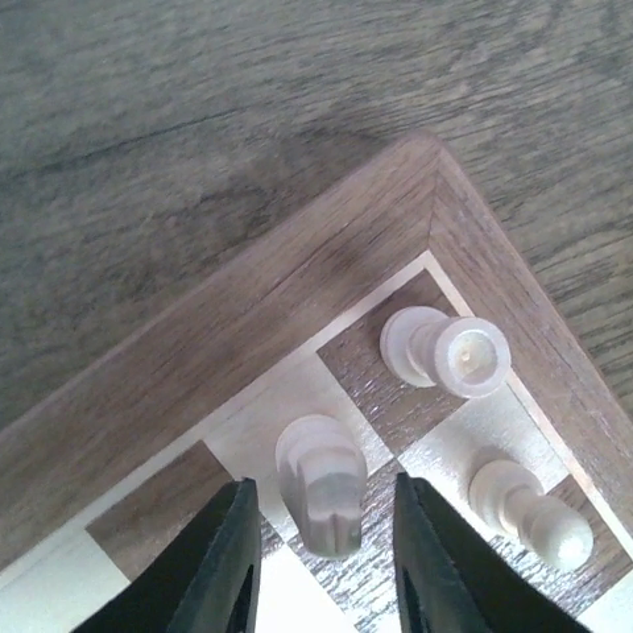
What's the sideways correction so the jaws line up with the board at x=36, y=530?
(A) right by 2.4 in
(B) left by 2.4 in
B
Check whether the pawn at x=508, y=497 sits less than 2 in away from the jaw tips.
(A) No
(B) Yes
B
Please tell me the depth of the board at x=36, y=530 as seen from the camera.
(A) 2.9 in
(B) 2.0 in
(C) 4.2 in
C
As viewed from the wrist camera, by how much is the board at x=36, y=530 above or below the gripper's line?
down by 0.5 in
